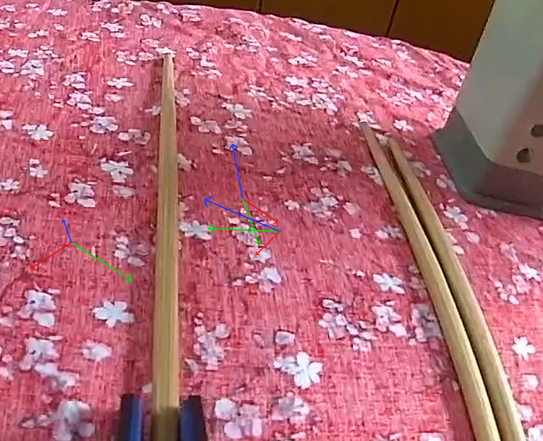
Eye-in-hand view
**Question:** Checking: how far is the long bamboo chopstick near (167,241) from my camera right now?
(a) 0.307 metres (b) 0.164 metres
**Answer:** b

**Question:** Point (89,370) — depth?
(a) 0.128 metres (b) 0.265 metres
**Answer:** a

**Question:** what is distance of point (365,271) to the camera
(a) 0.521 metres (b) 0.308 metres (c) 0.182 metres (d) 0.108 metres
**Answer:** c

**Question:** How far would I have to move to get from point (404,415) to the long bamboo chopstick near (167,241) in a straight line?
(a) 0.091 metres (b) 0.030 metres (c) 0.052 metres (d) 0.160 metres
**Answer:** a

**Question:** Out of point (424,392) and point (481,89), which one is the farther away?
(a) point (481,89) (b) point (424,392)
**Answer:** a

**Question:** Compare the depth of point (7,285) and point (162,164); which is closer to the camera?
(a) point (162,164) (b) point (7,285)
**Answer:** b

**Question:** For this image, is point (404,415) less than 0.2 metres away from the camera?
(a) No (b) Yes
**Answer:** b

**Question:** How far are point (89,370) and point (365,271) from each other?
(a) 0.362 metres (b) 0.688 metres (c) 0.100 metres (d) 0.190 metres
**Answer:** c

